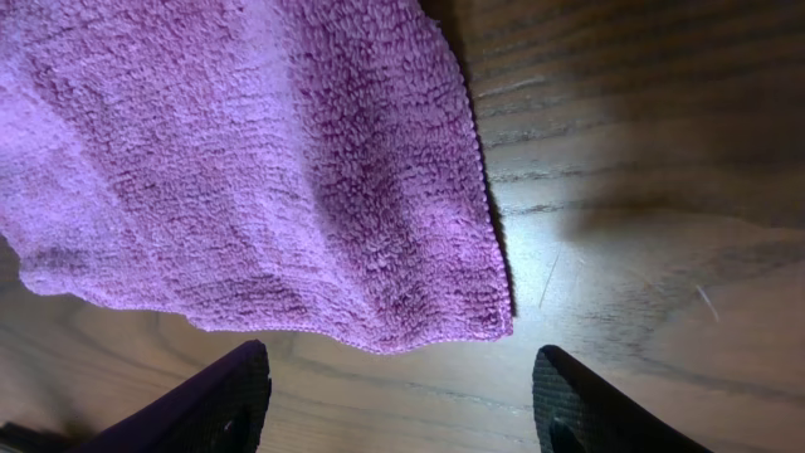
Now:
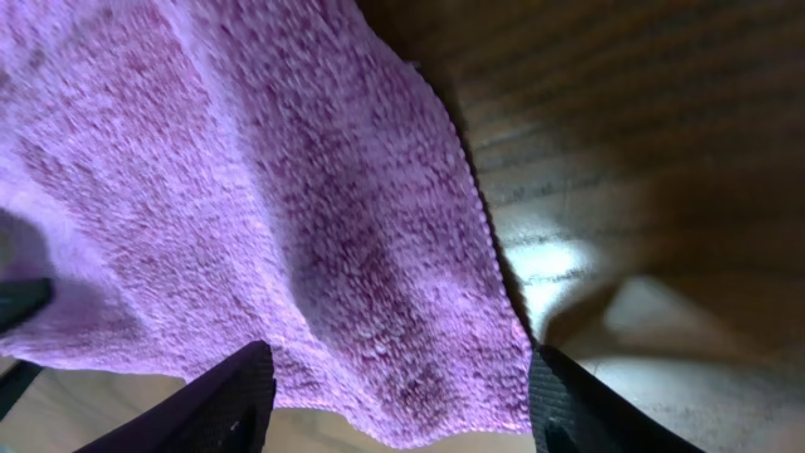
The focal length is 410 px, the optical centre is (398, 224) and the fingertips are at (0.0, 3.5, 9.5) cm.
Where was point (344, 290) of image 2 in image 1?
[360, 207]
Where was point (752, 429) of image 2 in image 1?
[653, 328]
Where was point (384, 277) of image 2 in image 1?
[391, 202]
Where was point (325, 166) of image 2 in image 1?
[359, 99]
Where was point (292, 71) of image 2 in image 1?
[345, 14]
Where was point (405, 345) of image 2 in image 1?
[401, 262]
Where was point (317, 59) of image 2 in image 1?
[367, 7]
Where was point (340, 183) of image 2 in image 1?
[368, 115]
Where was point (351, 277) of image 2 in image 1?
[367, 197]
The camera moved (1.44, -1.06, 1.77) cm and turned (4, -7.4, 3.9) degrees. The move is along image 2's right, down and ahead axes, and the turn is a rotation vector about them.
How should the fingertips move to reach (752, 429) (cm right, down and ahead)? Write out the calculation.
In image 1: (653, 328)
Lens distortion: small
Corrected for the turn = (653, 328) rotated by (-4, 7.4, -3.9) degrees = (748, 349)
Parallax in y = 349 - 429 = -80 px
Pixels from centre = 349 - 224 = 125 px
Depth = (focal length * move down - pixels from centre * move ahead) / parallax = (410 * (-1.06) - 125 * 1.77) / (-80) = (-434.6 - 221.25) / (-80) = -655.85 / (-80) = 8.2 cm
Right of the camera = (x - centre x) * depth / focal length = (752 - 398) * 8.2 / 410 = 7.1 cm
Down from the camera = (y - centre y) * depth / focal length = (429 - 224) * 8.2 / 410 = 4.1 cm
From the fingertips = (right, down, depth) - fingertips = (7.1, 4.1, 8.2) - (0.0, 3.5, 9.5) = (7.1, 0.6, -1.3) cm
Is that point where the fingertips would close? no
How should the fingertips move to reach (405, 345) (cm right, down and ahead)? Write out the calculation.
In image 1: (401, 262)
Lens distortion: small
Corrected for the turn = (401, 262) rotated by (-4, 7.4, -3.9) degrees = (458, 290)
Parallax in y = 290 - 345 = -55 px
Pixels from centre = 290 - 224 = 66 px
Depth = (focal length * move down - pixels from centre * move ahead) / parallax = (410 * (-1.06) - 66 * 1.77) / (-55) = (-434.6 - 116.82) / (-55) = -551.42 / (-55) = 10.0 cm
Right of the camera = (x - centre x) * depth / focal length = (405 - 398) * 10.0 / 410 = 0.2 cm
Down from the camera = (y - centre y) * depth / focal length = (345 - 224) * 10.0 / 410 = 3.0 cm
From the fingertips = (right, down, depth) - fingertips = (0.2, 3.0, 10.0) - (0.0, 3.5, 9.5) = (0.2, -0.5, 0.5) cm
Is that point where the fingertips would close? maybe
